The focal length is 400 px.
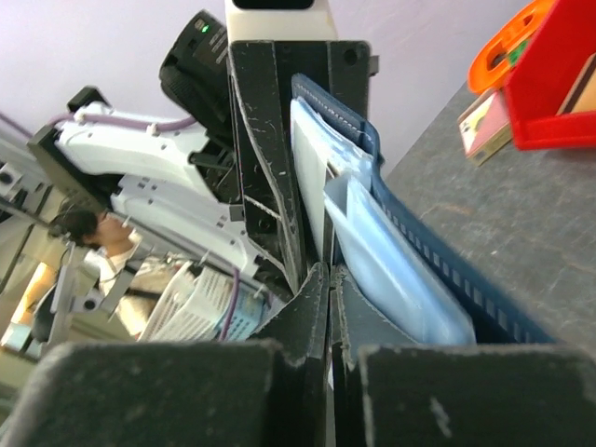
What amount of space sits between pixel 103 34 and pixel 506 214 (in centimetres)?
70.1

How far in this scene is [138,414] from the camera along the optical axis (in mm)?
32

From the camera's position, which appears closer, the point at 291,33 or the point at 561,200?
the point at 291,33

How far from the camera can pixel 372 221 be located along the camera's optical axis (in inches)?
4.51

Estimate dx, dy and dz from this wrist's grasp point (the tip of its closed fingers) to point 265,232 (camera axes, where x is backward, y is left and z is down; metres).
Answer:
(-0.063, 0.028, -0.013)

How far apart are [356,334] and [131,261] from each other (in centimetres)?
88.8

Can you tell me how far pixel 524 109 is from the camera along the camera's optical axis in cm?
36.5

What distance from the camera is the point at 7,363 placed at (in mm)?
4314

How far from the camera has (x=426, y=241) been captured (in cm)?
10.1

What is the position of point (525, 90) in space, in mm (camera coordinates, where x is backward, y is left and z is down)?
(-363, -217, -127)

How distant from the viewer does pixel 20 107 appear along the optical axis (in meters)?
0.77

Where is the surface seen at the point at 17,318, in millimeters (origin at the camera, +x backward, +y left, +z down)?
(-4423, 2895, 993)

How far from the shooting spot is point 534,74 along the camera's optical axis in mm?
363

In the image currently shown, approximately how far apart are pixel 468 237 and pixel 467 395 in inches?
16.69

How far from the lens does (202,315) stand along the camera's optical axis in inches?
34.17

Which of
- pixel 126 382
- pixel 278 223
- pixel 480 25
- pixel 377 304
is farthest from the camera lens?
pixel 480 25

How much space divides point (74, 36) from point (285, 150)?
2.328 ft

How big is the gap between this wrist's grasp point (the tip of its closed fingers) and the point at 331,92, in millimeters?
93

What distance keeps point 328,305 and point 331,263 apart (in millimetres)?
45

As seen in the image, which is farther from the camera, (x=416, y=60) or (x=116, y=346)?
(x=416, y=60)

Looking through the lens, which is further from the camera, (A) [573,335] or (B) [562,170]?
(B) [562,170]

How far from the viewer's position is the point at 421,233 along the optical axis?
4.07 inches

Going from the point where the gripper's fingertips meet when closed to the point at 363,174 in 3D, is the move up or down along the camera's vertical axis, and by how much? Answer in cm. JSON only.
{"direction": "up", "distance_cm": 3.3}

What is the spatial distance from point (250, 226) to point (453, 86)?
2.127 feet

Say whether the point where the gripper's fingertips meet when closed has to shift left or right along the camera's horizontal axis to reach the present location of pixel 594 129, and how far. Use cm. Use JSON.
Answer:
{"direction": "right", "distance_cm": 21.8}

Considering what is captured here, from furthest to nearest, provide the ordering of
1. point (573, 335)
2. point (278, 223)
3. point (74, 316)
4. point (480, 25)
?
point (74, 316)
point (480, 25)
point (573, 335)
point (278, 223)

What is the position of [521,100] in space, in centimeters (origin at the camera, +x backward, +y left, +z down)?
(-36.4, -21.3, -11.8)
